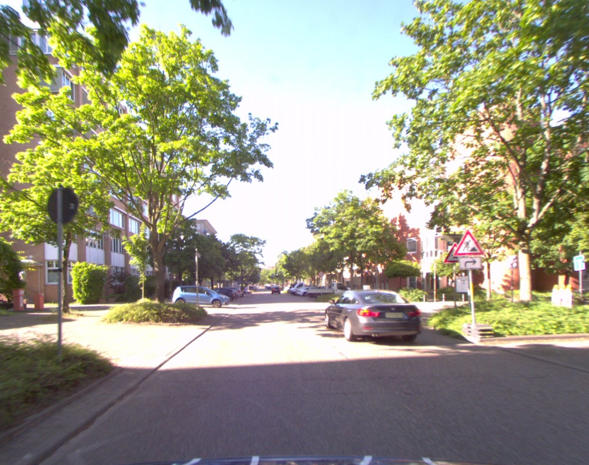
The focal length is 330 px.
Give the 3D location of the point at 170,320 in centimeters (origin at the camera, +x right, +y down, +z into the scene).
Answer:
(-499, 351, 1249)

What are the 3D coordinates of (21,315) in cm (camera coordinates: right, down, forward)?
(-1382, 405, 1487)

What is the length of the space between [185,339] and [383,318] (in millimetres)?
6253

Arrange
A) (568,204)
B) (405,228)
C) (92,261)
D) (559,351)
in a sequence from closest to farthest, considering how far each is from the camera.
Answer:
(559,351)
(568,204)
(92,261)
(405,228)

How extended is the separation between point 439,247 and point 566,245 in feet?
42.0

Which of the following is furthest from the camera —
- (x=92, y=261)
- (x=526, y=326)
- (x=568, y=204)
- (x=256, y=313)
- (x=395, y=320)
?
(x=92, y=261)

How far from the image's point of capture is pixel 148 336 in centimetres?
994

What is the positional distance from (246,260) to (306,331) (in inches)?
2220

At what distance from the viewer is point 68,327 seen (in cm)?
1081

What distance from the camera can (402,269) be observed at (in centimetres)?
3991

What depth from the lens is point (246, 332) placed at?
38.3ft

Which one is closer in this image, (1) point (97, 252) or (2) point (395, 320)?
(2) point (395, 320)

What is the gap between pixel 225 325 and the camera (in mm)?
14154

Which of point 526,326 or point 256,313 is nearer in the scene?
point 526,326

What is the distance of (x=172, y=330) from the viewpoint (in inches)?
456

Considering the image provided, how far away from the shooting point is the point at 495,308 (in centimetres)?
1095

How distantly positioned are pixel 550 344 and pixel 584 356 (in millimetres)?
1406

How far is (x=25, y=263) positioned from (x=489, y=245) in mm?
36888

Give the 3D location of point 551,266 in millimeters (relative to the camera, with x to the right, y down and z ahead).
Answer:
(22035, 3254, 31593)

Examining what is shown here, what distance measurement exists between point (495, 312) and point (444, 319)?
144 centimetres

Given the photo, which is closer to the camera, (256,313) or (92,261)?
(256,313)

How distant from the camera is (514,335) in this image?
9273mm

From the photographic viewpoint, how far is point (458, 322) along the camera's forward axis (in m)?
10.6
